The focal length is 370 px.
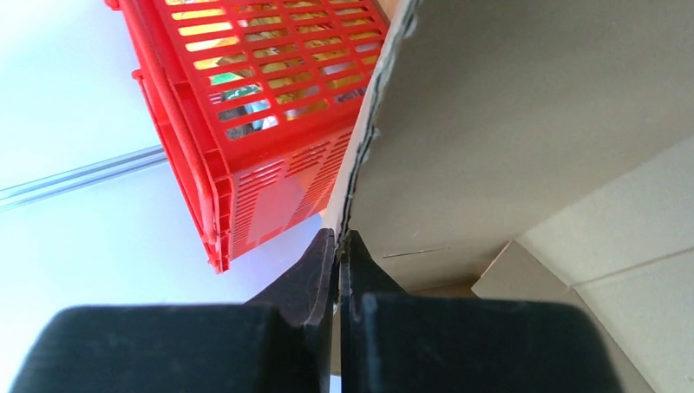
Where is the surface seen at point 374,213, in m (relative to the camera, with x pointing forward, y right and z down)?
(0.188, 0.014, 0.009)

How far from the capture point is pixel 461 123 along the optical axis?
0.500 feet

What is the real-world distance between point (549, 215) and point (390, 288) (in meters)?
0.239

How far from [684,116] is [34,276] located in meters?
0.909

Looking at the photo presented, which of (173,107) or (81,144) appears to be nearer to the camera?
(173,107)

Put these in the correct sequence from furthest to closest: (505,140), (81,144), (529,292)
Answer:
1. (81,144)
2. (529,292)
3. (505,140)

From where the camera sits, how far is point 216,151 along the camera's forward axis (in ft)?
0.851

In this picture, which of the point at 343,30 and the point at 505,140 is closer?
the point at 505,140

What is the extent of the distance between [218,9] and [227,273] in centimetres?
56.7

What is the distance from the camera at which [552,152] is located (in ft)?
0.632

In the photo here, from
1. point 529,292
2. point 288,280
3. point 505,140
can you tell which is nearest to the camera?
point 288,280

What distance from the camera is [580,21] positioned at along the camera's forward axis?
0.411 feet

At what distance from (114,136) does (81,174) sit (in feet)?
0.356

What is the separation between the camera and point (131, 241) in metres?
0.735

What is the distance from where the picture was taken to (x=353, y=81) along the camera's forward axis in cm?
34.4

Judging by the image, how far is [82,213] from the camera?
2.396ft

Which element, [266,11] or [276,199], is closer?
[266,11]

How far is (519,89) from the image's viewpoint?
0.145m

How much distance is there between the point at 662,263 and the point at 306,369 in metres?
0.272

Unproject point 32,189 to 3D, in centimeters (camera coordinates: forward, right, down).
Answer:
(70.1, -61.2, -1.3)

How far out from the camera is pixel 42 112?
1.947 ft

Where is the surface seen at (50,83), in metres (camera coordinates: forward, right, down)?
(0.553, -0.455, -0.173)

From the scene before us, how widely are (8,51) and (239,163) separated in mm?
465
